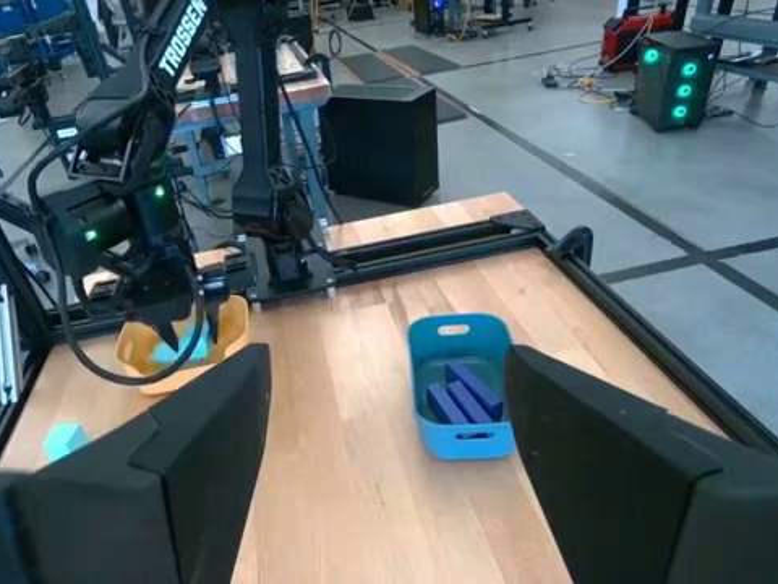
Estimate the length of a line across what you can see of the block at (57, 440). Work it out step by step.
Actual size ≈ 4.1 cm
Opposite edges: (43, 448), (81, 430)
Size in the image = √((81 - 43)² + (448 - 430)²) = 42 px
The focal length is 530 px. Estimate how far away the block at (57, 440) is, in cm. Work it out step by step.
Distance = focal length · actual size / size in the image = 530 · 4.1 / 42 = 51.7 cm
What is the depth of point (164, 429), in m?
0.07
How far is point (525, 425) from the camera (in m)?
0.10
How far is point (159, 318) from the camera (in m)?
0.52
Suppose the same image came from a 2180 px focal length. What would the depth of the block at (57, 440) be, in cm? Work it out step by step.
Distance = focal length · actual size / size in the image = 2180 · 4.1 / 42 = 212.8 cm
